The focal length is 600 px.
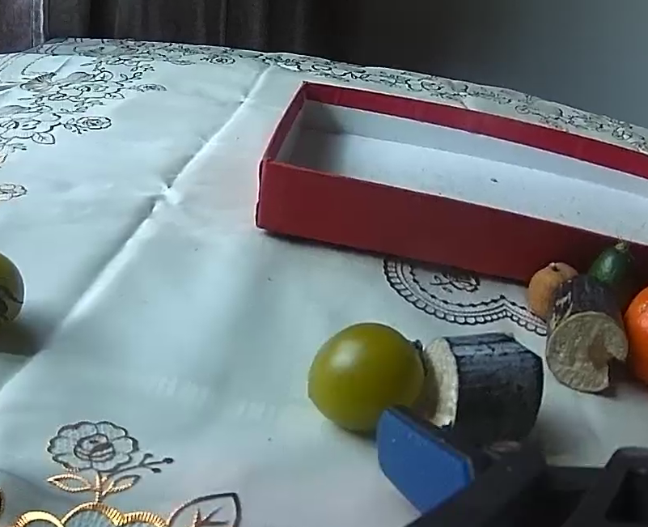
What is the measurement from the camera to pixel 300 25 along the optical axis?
3.981 ft

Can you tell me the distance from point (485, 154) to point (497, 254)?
18.0cm

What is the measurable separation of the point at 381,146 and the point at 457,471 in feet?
1.10

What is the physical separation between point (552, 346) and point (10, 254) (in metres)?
0.23

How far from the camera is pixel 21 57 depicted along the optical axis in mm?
542

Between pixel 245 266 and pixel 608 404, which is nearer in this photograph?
pixel 608 404

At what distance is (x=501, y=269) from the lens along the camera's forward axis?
0.901 ft

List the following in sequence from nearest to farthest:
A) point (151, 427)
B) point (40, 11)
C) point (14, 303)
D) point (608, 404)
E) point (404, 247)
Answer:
point (151, 427) < point (14, 303) < point (608, 404) < point (404, 247) < point (40, 11)

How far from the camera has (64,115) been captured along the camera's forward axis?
0.39 meters

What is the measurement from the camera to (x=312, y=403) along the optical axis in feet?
0.62

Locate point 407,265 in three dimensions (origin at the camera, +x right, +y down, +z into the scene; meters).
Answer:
(0.040, 0.001, 0.283)

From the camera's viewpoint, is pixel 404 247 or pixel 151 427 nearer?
pixel 151 427

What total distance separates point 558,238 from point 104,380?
0.20 meters

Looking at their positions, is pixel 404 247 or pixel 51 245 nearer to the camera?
pixel 51 245

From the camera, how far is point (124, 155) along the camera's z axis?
345mm

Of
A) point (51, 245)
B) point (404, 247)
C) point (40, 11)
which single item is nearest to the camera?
point (51, 245)

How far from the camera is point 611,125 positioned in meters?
0.66

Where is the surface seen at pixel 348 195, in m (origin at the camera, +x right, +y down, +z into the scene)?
(0.011, -0.030, 0.264)

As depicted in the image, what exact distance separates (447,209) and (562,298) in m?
0.06

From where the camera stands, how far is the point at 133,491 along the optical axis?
0.468 feet

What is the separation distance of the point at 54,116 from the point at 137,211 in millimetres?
164

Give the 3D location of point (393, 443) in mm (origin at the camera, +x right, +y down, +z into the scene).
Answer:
(17, 41, 136)

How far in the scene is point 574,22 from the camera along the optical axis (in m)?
1.10
